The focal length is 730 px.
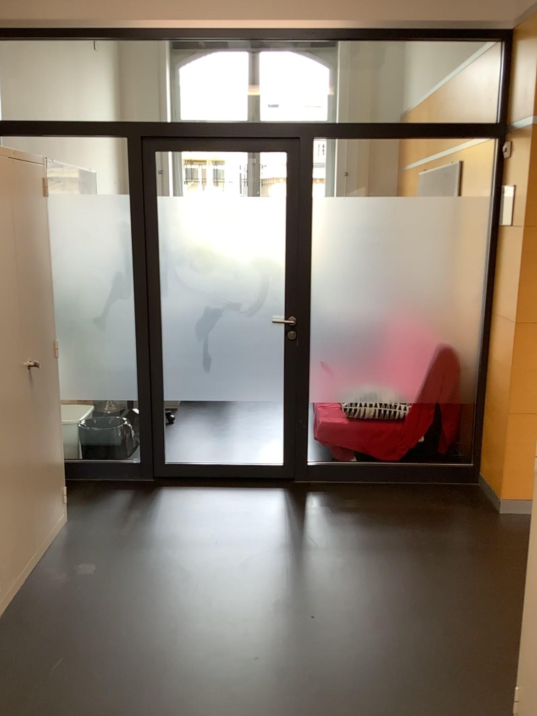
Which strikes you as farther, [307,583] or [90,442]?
[90,442]

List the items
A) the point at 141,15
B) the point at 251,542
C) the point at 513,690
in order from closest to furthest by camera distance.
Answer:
1. the point at 513,690
2. the point at 251,542
3. the point at 141,15

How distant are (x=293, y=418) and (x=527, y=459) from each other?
1.38m

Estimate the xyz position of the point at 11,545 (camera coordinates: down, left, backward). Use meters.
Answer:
(0.80, 1.09, -3.07)

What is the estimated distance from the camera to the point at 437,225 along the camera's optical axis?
4.28 meters

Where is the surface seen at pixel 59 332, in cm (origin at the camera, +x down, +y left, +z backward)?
(-16, 127, -444)

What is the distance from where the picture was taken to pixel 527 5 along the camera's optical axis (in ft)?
13.0

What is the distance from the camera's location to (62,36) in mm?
4074

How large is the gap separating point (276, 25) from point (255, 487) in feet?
8.71

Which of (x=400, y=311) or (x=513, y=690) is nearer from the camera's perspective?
(x=513, y=690)

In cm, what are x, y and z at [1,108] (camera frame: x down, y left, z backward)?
(-153, 165, -453)

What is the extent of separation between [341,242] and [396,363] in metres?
0.81

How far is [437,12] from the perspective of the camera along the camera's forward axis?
4.10 metres

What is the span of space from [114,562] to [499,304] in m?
2.60

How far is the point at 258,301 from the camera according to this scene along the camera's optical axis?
4.41 m

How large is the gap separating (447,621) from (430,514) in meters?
1.13

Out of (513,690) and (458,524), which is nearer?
(513,690)

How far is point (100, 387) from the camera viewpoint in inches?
178

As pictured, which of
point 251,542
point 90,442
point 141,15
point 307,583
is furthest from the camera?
point 90,442

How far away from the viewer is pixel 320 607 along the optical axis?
10.0 feet

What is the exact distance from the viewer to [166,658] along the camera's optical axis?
2.69m

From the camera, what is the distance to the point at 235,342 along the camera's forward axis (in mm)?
4458

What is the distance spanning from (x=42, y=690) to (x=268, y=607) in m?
0.97
